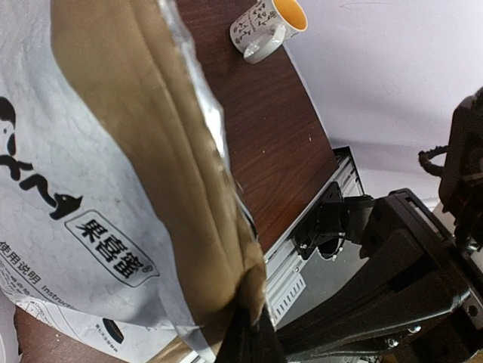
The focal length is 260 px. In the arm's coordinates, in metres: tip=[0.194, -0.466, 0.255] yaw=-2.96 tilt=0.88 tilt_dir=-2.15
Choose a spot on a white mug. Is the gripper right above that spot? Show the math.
White mug: at (270, 22)
Where the gripper would land: (122, 257)
Error right in the image ≈ 0.147 m
Error up in the image ≈ 0.354 m
Image right, in the arm's axes = (cos(yaw), sin(yaw)) = (cos(-2.96), sin(-2.96)) = (-0.984, -0.181)
Image up, in the arm's axes = (-sin(yaw), cos(yaw)) = (0.181, -0.984)
Move = error right × image right + error up × image up = 0.147 × (-0.984, -0.181) + 0.354 × (0.181, -0.984) = (-0.081, -0.375) m
New position = tip + move = (0.194, -0.466) + (-0.081, -0.375) = (0.113, -0.841) m
Distance to move = √((-0.081)² + (-0.375)²) = 0.384 m
Lined up (within 0.02 m)? 0.384 ≥ 0.02, so no
